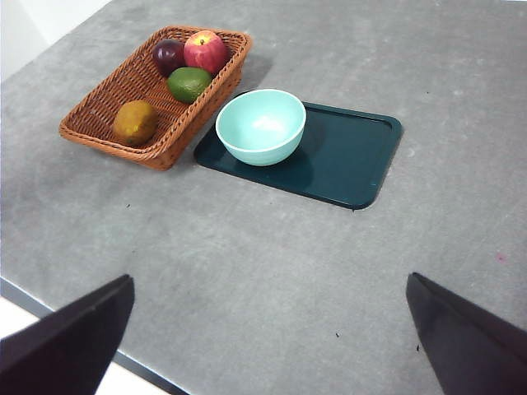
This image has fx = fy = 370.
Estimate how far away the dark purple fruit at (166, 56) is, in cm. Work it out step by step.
Real size ≈ 5.2 cm
Edges: (155, 62), (183, 49)
Size in pixels = √((183 - 155)² + (62 - 49)²) = 31 px
Depth = focal length × real size / size in pixels = 370 × 5.2 / 31 = 62.1 cm
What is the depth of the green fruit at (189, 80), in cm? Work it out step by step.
Real size ≈ 6.0 cm
Edges: (174, 97), (200, 68)
Size in pixels = √((200 - 174)² + (97 - 68)²) = 39 px
Depth = focal length × real size / size in pixels = 370 × 6.0 / 39 = 56.9 cm
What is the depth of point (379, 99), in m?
0.557
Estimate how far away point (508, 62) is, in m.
0.560
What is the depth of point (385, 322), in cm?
36.4
